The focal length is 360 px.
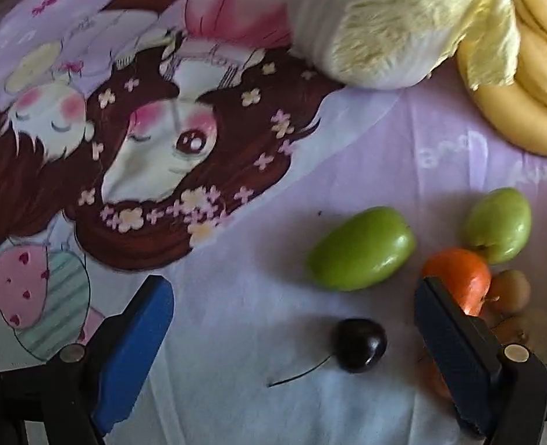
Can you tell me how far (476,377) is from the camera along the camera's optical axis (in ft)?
0.221

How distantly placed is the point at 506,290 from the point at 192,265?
0.168m

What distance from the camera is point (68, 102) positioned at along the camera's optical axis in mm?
228

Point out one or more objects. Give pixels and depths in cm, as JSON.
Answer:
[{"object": "tangerine", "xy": [458, 278], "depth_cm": 14.8}, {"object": "dark cherry", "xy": [360, 344], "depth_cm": 15.4}]

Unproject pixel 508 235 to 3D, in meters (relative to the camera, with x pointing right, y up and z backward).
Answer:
(0.118, -0.009, -0.153)

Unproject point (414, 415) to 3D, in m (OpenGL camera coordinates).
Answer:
(0.069, -0.099, -0.152)

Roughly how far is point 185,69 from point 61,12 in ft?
0.650

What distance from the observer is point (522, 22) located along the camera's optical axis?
152 mm

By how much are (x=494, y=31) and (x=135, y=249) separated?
0.221m

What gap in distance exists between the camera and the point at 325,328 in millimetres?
173

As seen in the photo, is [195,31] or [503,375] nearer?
[503,375]

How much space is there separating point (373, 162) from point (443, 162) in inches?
1.74

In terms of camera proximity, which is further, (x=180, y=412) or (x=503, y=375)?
(x=180, y=412)

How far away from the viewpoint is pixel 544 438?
133 mm

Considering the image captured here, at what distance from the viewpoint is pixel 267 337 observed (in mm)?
173

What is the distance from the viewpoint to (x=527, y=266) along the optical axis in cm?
17.1

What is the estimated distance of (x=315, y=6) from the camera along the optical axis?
16.2cm

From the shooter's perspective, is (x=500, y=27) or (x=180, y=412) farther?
(x=180, y=412)
